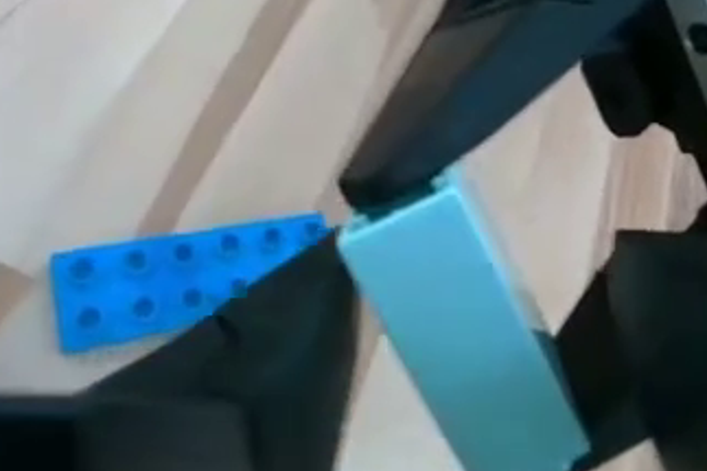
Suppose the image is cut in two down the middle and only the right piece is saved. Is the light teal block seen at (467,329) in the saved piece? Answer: yes
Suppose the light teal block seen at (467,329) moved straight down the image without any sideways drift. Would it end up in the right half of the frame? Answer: yes
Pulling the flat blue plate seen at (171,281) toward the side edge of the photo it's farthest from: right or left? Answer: right
